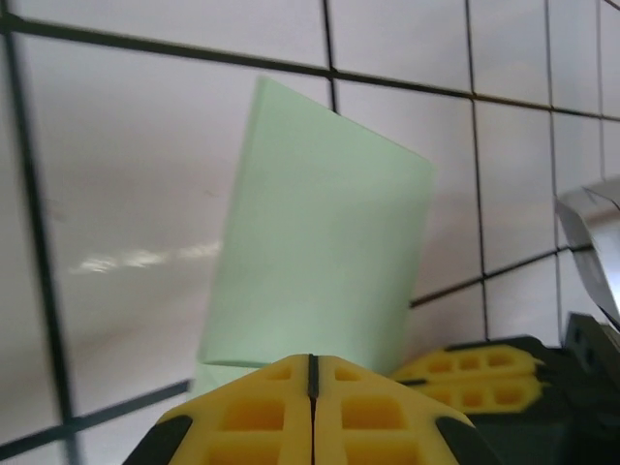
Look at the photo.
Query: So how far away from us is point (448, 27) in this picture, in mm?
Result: Depth: 192 millimeters.
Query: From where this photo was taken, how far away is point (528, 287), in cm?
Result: It's roughly 24.7 centimeters from the lens.
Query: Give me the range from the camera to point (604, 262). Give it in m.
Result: I'd estimate 0.111 meters.
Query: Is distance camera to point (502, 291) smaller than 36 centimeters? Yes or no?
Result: Yes
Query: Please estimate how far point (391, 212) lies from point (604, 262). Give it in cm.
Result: I'd say 7.9 centimeters.
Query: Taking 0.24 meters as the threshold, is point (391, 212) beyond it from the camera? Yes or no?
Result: No
